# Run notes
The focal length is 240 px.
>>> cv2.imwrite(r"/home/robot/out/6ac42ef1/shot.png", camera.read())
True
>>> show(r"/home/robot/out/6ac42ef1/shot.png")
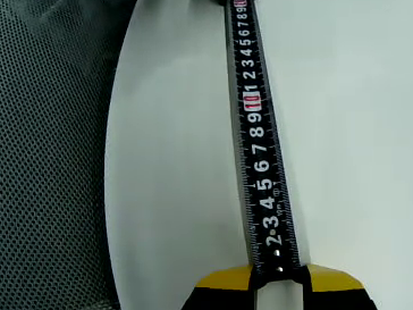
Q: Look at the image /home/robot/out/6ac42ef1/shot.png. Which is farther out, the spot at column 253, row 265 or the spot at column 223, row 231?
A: the spot at column 223, row 231
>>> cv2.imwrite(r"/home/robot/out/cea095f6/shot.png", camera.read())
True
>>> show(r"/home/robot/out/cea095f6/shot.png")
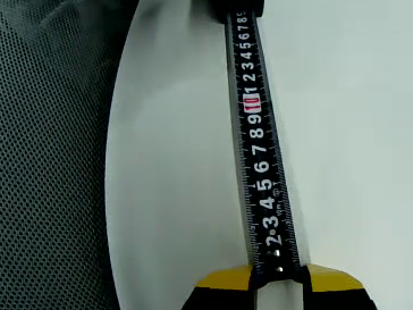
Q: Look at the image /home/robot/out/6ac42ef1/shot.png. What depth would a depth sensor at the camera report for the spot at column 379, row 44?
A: 13.0 centimeters
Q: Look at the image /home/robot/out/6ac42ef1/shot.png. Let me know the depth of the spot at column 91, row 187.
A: 18.1 centimeters
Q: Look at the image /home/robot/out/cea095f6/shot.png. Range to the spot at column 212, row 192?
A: 14.4 centimeters
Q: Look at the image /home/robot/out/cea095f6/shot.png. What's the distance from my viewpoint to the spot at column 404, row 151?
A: 11.0 centimeters
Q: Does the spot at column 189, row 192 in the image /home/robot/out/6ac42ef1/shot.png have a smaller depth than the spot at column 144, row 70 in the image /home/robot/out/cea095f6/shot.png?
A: yes
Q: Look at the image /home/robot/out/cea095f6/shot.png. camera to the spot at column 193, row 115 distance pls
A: 16.3 centimeters
